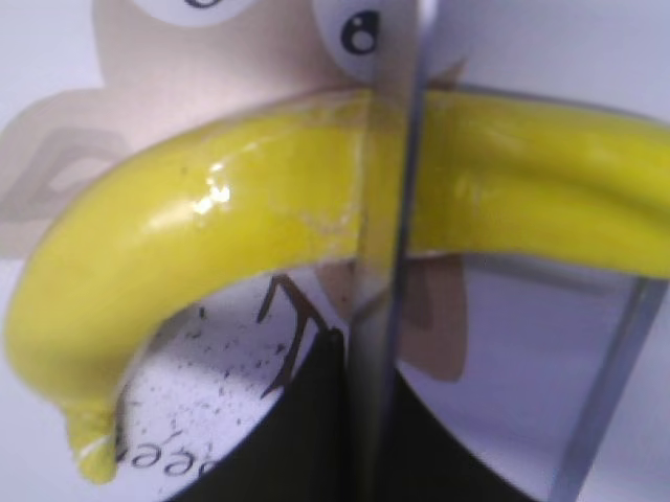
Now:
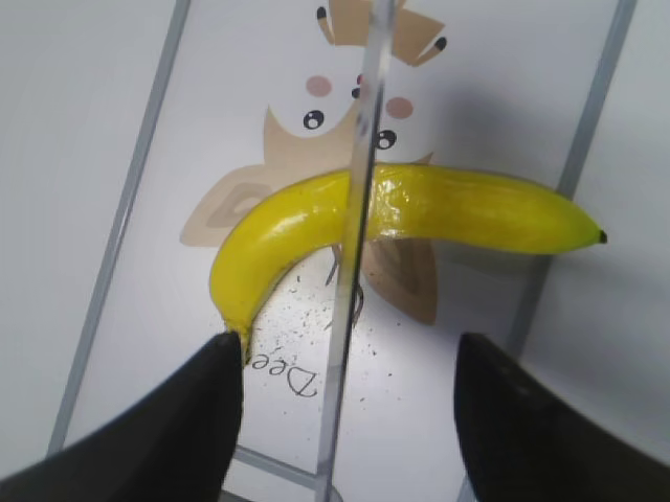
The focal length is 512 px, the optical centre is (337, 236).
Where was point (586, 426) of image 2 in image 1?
on the gripper
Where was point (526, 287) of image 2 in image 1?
[621, 308]
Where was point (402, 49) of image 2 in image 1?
out of view
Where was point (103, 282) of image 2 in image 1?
out of view
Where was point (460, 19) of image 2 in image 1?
out of view
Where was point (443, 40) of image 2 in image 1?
out of view
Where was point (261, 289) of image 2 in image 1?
[121, 363]
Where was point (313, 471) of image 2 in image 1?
out of view
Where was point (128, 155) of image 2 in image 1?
out of view
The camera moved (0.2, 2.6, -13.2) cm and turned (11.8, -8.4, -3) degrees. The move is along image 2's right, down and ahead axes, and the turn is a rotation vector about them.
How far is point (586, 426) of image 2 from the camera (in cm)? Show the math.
In image 1: it moves with the camera, so can't triangulate
Depth by eye: about 8.1 cm
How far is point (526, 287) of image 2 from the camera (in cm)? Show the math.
In image 1: (621, 308)
Lens distortion: small
Corrected for the turn = (621, 308) rotated by (-11.8, 8.4, 3) degrees = (742, 454)
Shift in x = 742 - 526 = 216 px
Pixels from centre = 742 - 337 = 405 px
Depth = (focal length * move right - pixels from centre * move ahead) / shift = (512 * 0.2 - 405 * (-13.2)) / 216 = (102.4 - (-5346)) / 216 = 5448.4 / 216 = 25.2 cm
